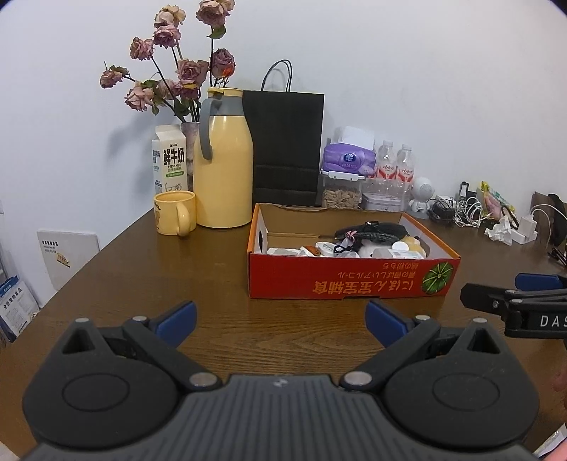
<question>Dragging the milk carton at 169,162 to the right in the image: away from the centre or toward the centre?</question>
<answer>toward the centre</answer>
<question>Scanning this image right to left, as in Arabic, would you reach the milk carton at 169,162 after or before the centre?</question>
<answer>after</answer>
